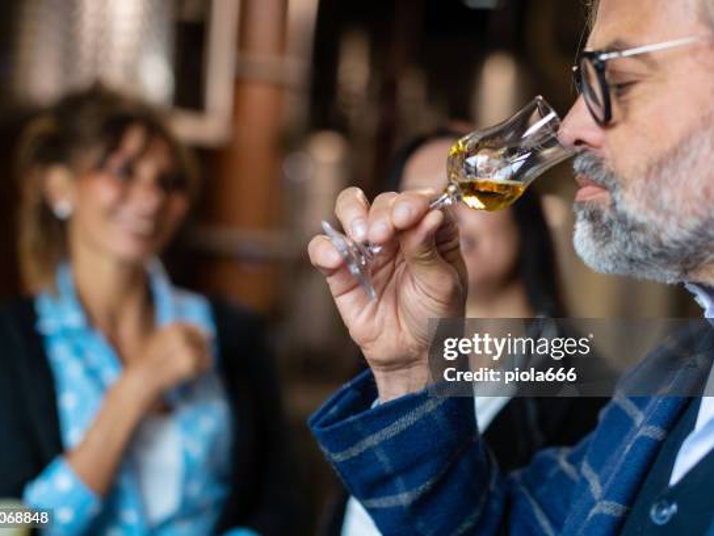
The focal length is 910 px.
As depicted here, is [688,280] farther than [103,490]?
No

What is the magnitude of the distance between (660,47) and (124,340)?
4.35ft

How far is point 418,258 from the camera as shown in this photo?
33.0 inches

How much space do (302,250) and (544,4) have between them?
2278mm

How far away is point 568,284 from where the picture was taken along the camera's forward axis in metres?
1.56

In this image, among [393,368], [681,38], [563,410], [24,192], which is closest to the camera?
[681,38]

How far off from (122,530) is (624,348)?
3.41 feet

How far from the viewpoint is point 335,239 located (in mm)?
844

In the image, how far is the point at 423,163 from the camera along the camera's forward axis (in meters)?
1.43

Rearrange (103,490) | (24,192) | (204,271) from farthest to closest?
1. (204,271)
2. (24,192)
3. (103,490)

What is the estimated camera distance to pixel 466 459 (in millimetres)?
913

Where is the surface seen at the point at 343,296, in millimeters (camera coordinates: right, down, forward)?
(-14, 28, 898)

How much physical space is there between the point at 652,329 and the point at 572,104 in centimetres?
21

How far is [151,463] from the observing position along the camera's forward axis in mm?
1616

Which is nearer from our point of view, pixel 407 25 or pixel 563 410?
pixel 563 410

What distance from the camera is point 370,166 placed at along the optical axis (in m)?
4.46

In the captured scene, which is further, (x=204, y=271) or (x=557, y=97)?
(x=204, y=271)

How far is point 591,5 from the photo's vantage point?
2.80 ft

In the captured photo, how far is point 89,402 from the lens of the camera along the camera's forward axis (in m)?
1.62

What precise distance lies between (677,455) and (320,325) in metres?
4.93

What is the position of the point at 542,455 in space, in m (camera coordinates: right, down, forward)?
(0.22, 0.22, 1.07)

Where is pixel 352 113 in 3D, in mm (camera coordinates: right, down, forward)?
(-26, -880, 5207)

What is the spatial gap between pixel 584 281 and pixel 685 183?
5.07 feet
